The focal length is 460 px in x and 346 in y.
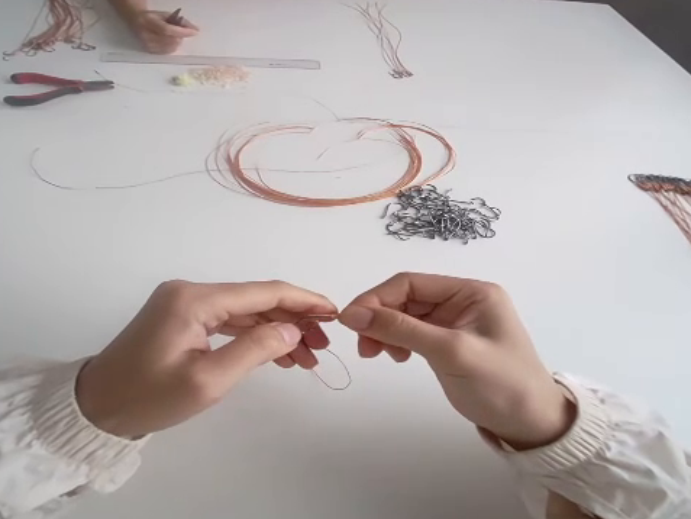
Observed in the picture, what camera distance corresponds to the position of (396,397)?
0.357 meters

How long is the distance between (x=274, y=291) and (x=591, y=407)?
6.76 inches

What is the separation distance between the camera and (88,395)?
206 millimetres

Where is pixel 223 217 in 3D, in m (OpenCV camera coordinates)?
(-0.122, -0.056, 0.447)

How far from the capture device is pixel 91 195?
0.450m

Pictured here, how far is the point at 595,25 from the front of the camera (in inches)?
32.05

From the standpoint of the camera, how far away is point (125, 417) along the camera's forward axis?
0.200m

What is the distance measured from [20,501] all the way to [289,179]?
386 mm

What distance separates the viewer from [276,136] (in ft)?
1.715

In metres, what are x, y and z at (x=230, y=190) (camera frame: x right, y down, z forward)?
(-0.121, -0.096, 0.468)

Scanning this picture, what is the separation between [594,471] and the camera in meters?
0.230

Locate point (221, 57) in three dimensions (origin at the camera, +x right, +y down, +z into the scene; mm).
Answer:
(-184, -393, 628)

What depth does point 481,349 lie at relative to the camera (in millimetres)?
219

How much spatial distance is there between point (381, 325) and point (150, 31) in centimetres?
62.2

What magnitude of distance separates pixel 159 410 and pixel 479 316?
15.6 cm

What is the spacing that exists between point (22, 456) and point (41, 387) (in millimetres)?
37

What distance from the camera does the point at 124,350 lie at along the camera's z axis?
205mm
